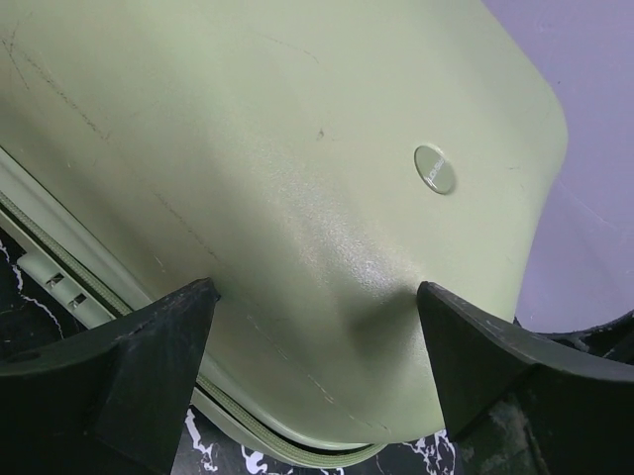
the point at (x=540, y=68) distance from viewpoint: 0.513 m
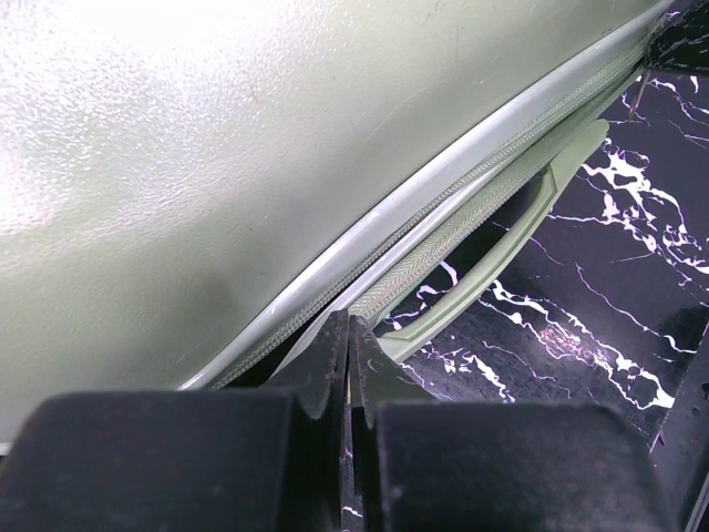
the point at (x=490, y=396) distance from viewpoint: 0.255 m
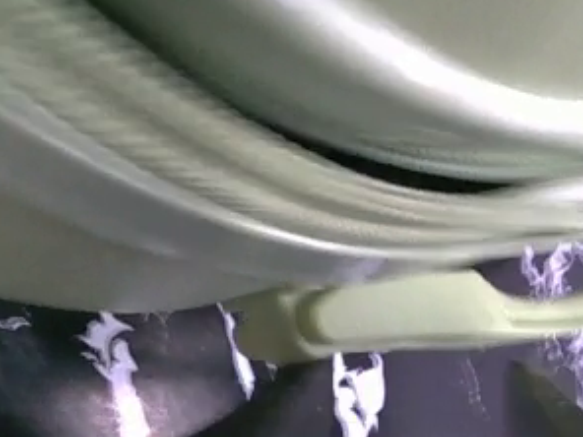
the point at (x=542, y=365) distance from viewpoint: 0.307 m
